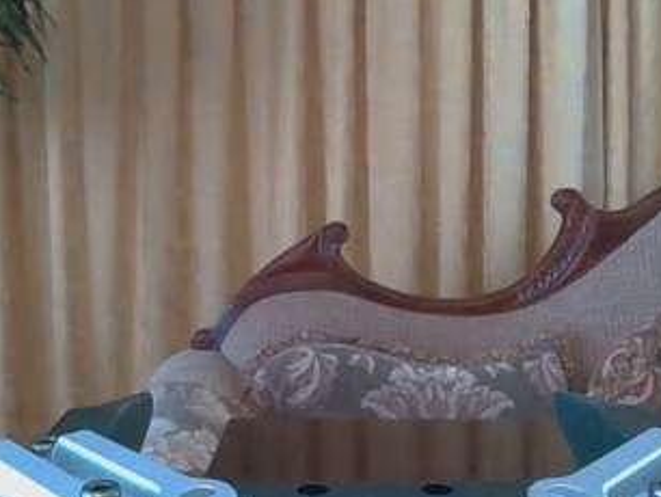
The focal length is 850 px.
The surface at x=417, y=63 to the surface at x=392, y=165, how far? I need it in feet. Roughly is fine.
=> Around 1ft
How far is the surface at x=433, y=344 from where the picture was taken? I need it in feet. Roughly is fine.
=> Around 6ft
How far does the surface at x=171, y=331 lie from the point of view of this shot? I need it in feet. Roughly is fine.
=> Around 9ft
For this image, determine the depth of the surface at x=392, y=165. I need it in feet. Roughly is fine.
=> Around 8ft
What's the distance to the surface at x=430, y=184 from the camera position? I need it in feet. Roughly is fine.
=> Around 8ft
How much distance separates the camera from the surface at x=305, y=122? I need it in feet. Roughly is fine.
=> Around 8ft
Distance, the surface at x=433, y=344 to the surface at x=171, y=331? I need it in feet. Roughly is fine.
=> Around 3ft
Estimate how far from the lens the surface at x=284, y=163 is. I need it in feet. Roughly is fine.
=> Around 8ft
